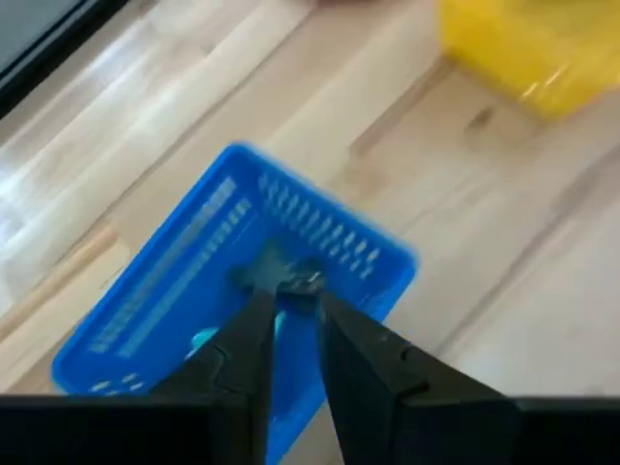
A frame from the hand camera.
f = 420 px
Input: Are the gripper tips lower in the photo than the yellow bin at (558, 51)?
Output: yes
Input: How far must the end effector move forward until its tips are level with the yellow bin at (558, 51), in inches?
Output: 5.3 inches
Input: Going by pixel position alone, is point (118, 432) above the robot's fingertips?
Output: no
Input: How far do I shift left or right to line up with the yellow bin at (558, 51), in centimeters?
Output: 14.3 centimeters right
